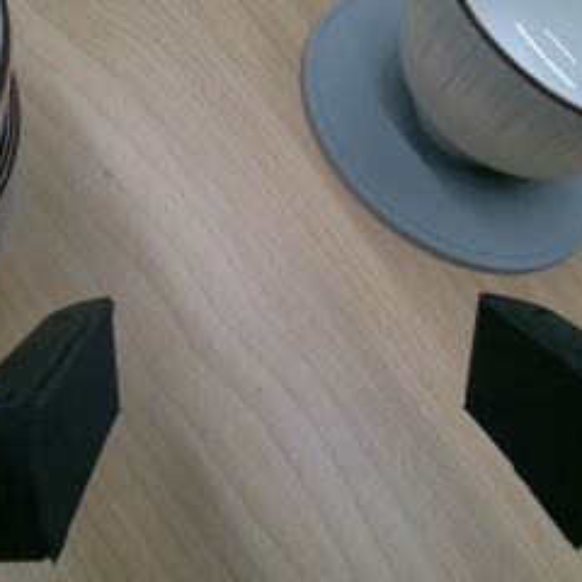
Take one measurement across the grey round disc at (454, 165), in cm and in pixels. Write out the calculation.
Real size ≈ 14.7 cm
Opposite edges: (310, 39), (560, 258)
Size in the image = √((560 − 310)² + (258 − 39)²) = 332 px
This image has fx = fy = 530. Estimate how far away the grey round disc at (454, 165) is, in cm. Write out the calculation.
Depth = focal length × real size ÷ size in the image = 530 × 14.7 ÷ 332 = 23.5 cm
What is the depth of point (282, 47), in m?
0.237
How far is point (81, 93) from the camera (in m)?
0.196
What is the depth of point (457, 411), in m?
0.191
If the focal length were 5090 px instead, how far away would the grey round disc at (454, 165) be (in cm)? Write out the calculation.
Depth = focal length × real size ÷ size in the image = 5090 × 14.7 ÷ 332 = 225.4 cm
